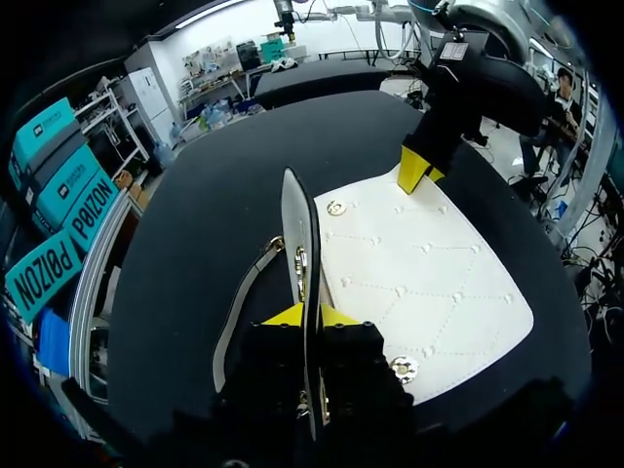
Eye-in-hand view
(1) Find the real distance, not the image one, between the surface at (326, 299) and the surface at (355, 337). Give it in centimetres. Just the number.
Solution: 6.7
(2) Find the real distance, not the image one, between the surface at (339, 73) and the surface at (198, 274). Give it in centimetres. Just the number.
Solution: 107.0
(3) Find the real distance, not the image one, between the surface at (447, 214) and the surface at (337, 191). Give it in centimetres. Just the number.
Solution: 10.8
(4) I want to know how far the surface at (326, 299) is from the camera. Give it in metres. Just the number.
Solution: 0.146
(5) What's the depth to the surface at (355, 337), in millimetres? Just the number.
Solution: 79
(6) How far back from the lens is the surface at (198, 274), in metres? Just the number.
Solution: 0.225
